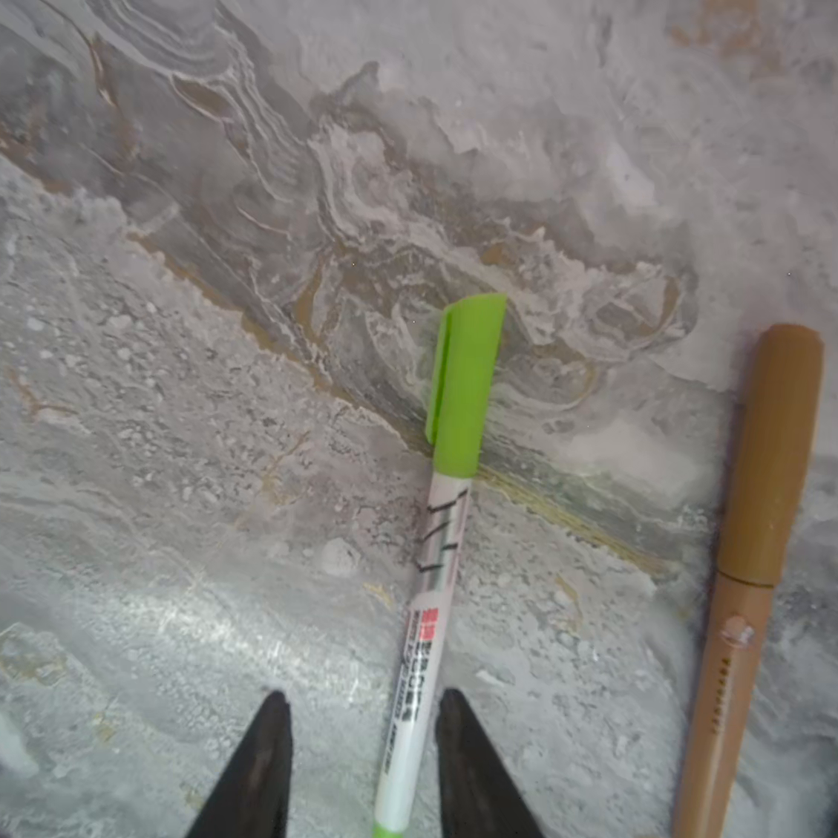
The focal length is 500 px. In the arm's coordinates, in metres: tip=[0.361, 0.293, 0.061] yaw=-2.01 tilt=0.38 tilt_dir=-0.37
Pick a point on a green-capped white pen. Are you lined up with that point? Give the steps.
Green-capped white pen: at (435, 587)
Where the gripper would land: (364, 617)
Offset right in the image ≈ 0.019 m
Offset up in the image ≈ 0.009 m
Image right, in the arm's axes = (cos(yaw), sin(yaw)) = (cos(-2.01), sin(-2.01)) = (-0.425, -0.905)
Image up, in the arm's axes = (-sin(yaw), cos(yaw)) = (0.905, -0.425)
Move = offset right * image right + offset up * image up = 0.019 * (-0.425, -0.905) + 0.009 * (0.905, -0.425) = (0.000, -0.021) m
Target = tip + move = (0.361, 0.293) + (0.000, -0.021) = (0.361, 0.272) m
Length of the move = sqrt(0.000^2 + (-0.021)^2) = 0.021 m
Lined up (within 0.02 m)? 0.021 >= 0.02, so no
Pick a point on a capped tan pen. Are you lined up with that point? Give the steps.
Capped tan pen: at (744, 602)
Where the gripper would land: (364, 617)
Offset right in the image ≈ 0.095 m
Offset up in the image ≈ 0.010 m
Image right, in the arm's axes = (cos(yaw), sin(yaw)) = (cos(-2.01), sin(-2.01)) = (-0.425, -0.905)
Image up, in the arm's axes = (-sin(yaw), cos(yaw)) = (0.905, -0.425)
Move = offset right * image right + offset up * image up = 0.095 * (-0.425, -0.905) + 0.010 * (0.905, -0.425) = (-0.031, -0.090) m
Target = tip + move = (0.361, 0.293) + (-0.031, -0.090) = (0.330, 0.203) m
Length of the move = sqrt((-0.031)^2 + (-0.090)^2) = 0.095 m
Lined up (within 0.02 m)? 0.095 >= 0.02, so no
